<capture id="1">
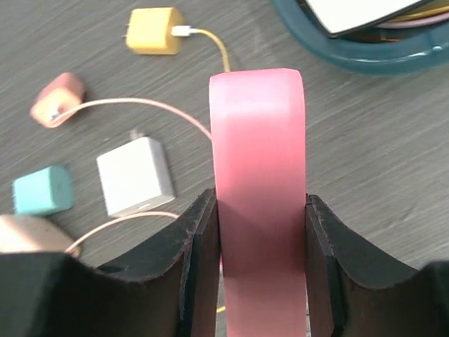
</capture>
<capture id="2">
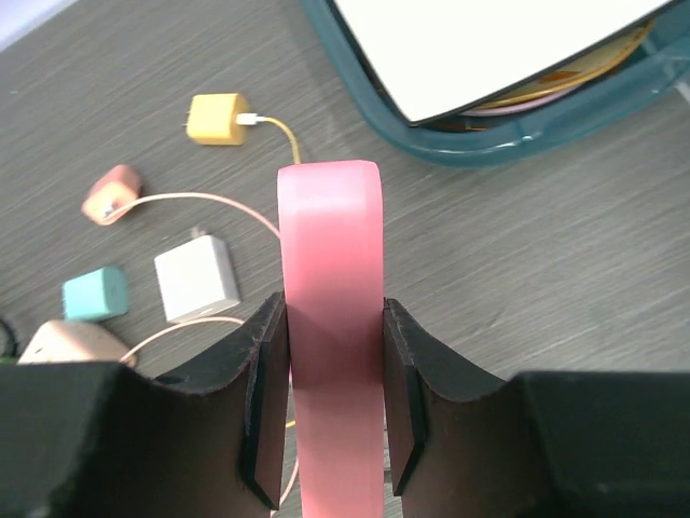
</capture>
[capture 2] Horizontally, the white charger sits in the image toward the left.
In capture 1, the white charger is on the left.
